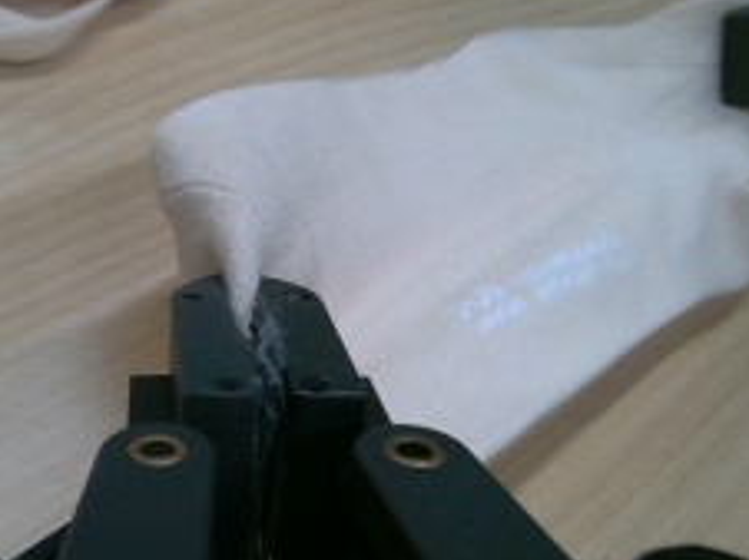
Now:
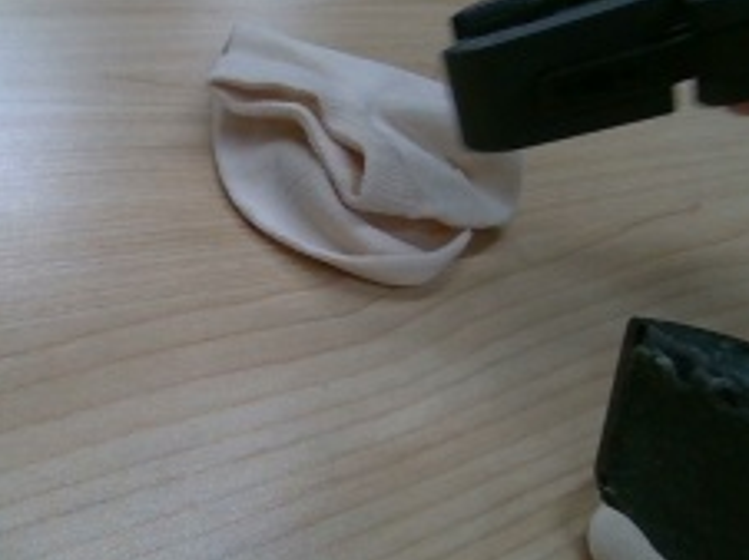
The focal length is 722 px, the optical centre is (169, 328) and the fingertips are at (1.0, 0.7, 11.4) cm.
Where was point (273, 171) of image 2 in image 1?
out of view
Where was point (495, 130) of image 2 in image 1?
out of view
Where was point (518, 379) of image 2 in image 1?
[141, 141]
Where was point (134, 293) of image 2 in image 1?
out of view
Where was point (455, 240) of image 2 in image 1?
[83, 6]
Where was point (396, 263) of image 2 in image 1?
[3, 35]
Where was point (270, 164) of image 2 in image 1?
out of view
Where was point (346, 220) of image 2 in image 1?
out of view
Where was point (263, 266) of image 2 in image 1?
out of view
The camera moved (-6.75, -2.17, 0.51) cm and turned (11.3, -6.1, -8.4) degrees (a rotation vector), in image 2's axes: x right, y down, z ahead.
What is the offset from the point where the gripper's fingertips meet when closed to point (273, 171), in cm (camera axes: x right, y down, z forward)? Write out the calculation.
Match in image 1: out of view, so can't triangulate
Depth by eye ≈ 19.2 cm
Right of the camera = (x - centre x) * depth / focal length = (273 - 169) * 19.2 / 722 = 2.8 cm
Down from the camera = (y - centre y) * depth / focal length = (171 - 328) * 19.2 / 722 = -4.2 cm
From the fingertips = (right, down, depth) - fingertips = (2.8, -4.2, 19.2) - (1.0, 0.7, 11.4) = (1.8, -4.9, 7.8) cm
Between the fingers? no
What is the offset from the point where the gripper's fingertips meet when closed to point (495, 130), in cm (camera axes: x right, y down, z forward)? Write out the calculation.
Match in image 1: out of view, so can't triangulate
Depth by eye ≈ 15.7 cm
Right of the camera = (x - centre x) * depth / focal length = (495 - 169) * 15.7 / 722 = 7.1 cm
Down from the camera = (y - centre y) * depth / focal length = (130 - 328) * 15.7 / 722 = -4.3 cm
From the fingertips = (right, down, depth) - fingertips = (7.1, -4.3, 15.7) - (1.0, 0.7, 11.4) = (6.1, -5.0, 4.3) cm
Between the fingers? no
